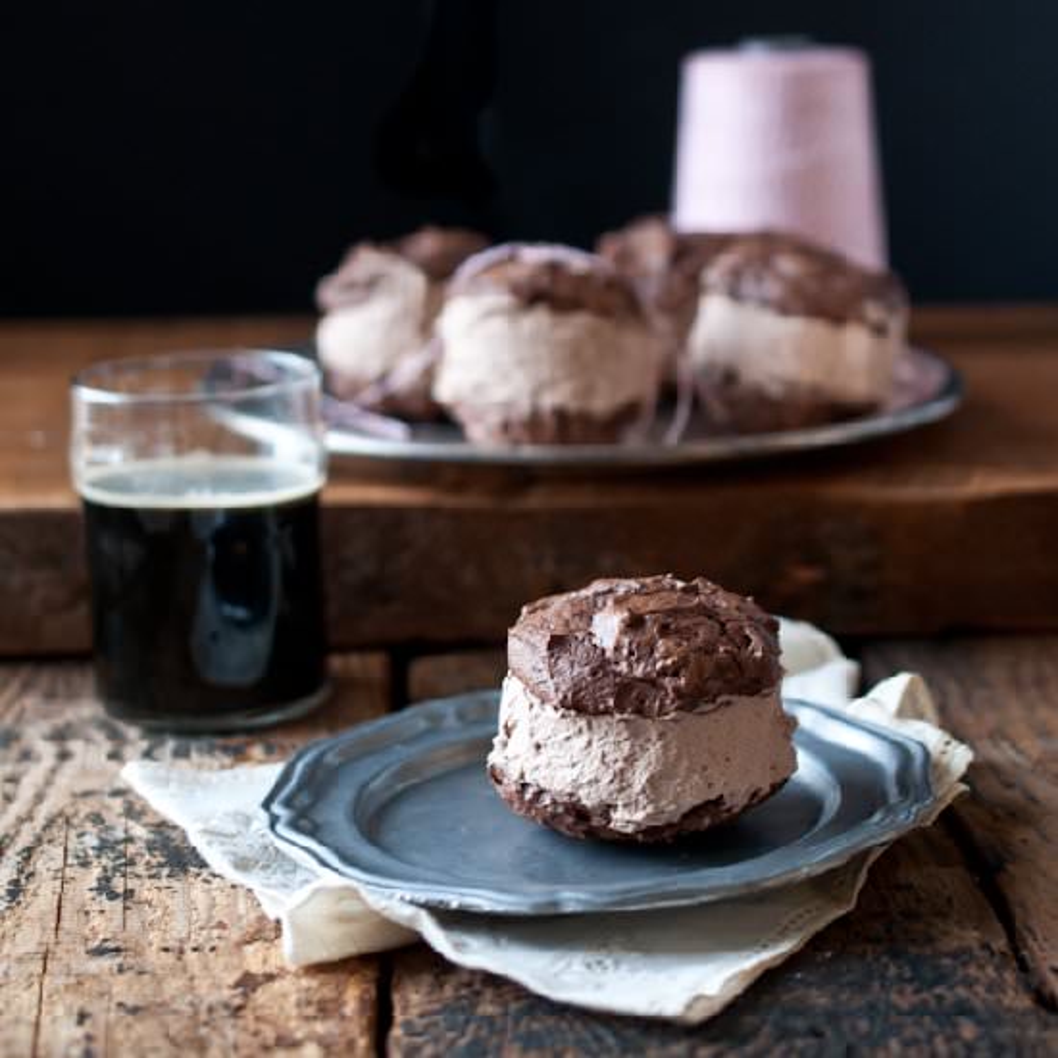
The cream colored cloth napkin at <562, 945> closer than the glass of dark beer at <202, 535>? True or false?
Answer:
true
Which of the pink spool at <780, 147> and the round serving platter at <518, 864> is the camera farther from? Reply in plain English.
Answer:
Of the pink spool at <780, 147> and the round serving platter at <518, 864>, the camera is farther from the pink spool.
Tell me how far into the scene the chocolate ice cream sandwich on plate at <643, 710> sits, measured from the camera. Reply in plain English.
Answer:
As far as I can tell, the chocolate ice cream sandwich on plate at <643, 710> is 0.795 meters from the camera.
